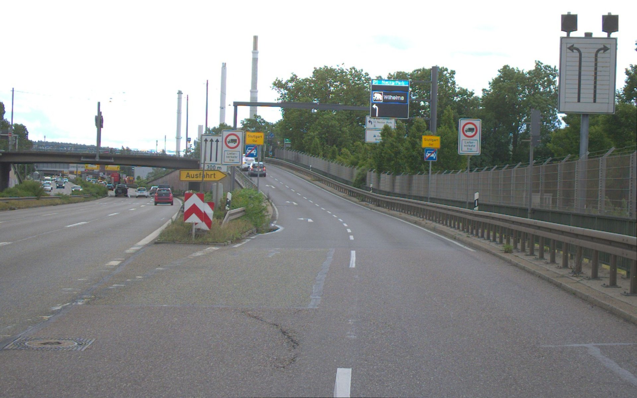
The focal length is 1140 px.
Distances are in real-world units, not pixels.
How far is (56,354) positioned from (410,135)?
215 feet

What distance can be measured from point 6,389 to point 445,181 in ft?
162

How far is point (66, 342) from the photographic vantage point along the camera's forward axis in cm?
1068

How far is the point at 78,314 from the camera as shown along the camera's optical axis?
13204 mm

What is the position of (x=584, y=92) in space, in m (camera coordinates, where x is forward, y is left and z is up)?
(25.26, -5.95, 2.26)

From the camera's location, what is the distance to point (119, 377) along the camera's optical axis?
29.4ft

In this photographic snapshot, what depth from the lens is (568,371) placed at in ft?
31.4

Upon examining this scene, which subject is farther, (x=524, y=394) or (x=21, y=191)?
(x=21, y=191)

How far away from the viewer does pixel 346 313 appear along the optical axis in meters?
13.5

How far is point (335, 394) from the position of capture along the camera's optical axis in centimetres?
831

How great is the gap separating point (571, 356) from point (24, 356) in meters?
4.94

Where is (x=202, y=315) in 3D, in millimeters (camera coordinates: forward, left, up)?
(13187, 1325, -1386)

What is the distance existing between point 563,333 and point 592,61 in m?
14.2

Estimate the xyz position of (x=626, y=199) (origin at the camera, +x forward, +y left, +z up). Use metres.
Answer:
(20.98, -5.73, -0.07)

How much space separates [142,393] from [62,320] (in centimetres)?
451

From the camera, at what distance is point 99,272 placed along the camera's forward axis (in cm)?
1984

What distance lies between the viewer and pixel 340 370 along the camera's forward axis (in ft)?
31.0

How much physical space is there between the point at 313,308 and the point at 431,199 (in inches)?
1816

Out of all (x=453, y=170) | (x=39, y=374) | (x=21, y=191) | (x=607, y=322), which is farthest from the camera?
(x=21, y=191)

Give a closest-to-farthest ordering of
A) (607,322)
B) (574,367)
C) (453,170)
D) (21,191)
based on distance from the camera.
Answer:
(574,367)
(607,322)
(453,170)
(21,191)

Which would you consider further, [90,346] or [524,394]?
[90,346]

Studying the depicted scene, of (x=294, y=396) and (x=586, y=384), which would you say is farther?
(x=586, y=384)

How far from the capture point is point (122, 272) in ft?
63.8
